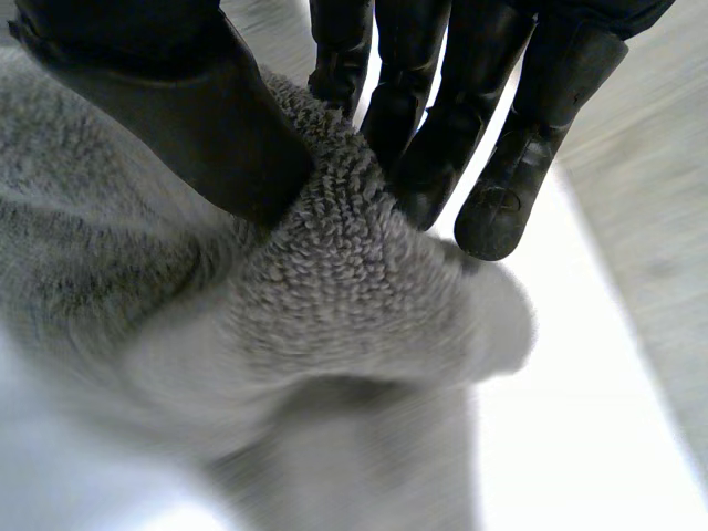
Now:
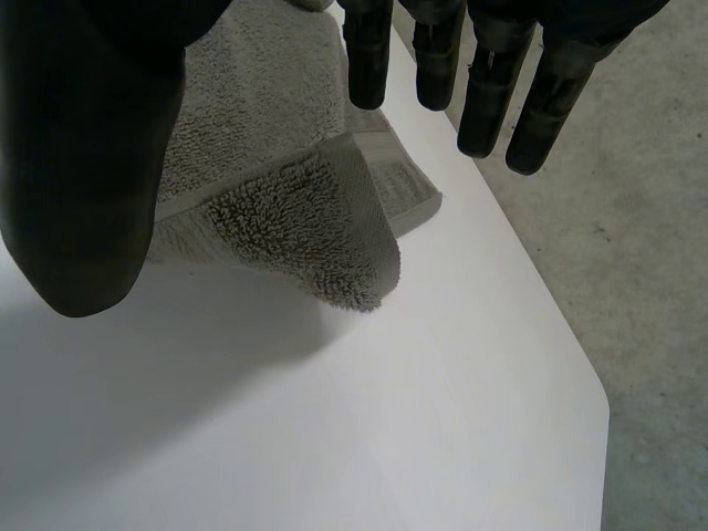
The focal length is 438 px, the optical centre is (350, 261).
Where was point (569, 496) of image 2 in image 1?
out of view
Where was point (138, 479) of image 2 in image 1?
out of view
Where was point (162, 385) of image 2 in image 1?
out of view
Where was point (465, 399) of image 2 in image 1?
out of view
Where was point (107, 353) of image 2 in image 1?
out of view
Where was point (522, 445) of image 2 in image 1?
out of view
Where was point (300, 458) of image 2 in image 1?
out of view
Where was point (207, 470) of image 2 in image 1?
out of view
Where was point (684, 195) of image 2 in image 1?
out of view
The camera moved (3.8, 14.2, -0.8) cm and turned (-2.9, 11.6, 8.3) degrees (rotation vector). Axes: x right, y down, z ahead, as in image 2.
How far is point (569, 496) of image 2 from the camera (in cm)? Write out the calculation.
Same point in image 1: out of view, so can't triangulate
Estimated depth ≈ 40.4 cm
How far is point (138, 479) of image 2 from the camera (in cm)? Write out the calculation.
Same point in image 1: out of view, so can't triangulate
Estimated depth ≈ 15.2 cm
